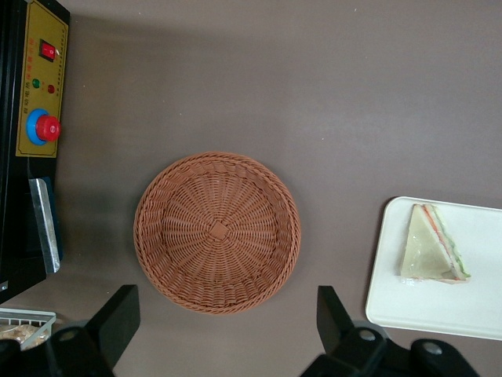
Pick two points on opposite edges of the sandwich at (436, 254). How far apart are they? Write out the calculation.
Actual size ≈ 12.1 cm
Endpoints: (434, 279), (440, 218)
Size in pixels = √((440 − 434)² + (279 − 218)²) = 61 px
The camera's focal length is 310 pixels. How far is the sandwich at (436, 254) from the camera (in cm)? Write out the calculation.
Depth = focal length × actual size / size in pixels = 310 × 12.1 / 61 = 61.5 cm
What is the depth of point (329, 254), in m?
0.596
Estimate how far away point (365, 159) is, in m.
0.574
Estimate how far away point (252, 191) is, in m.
0.563
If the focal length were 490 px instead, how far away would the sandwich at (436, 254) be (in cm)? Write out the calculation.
Depth = focal length × actual size / size in pixels = 490 × 12.1 / 61 = 97.2 cm
